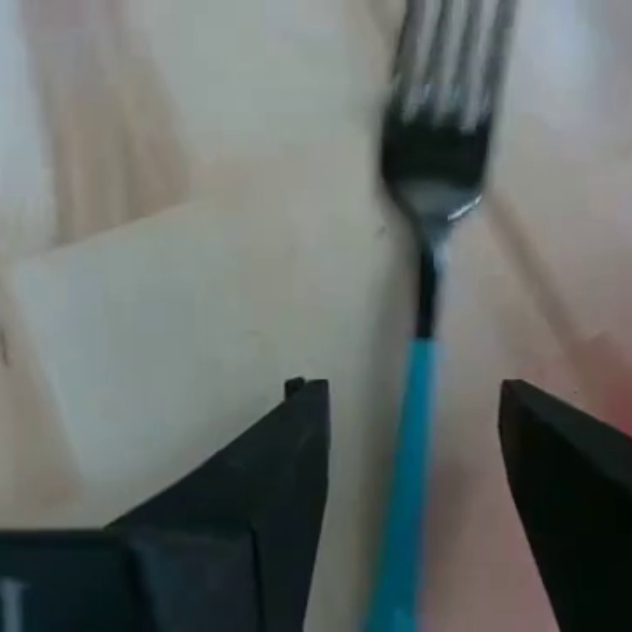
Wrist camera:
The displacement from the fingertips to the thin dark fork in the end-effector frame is 0.004 m to the right, 0.054 m up and 0.037 m forward.
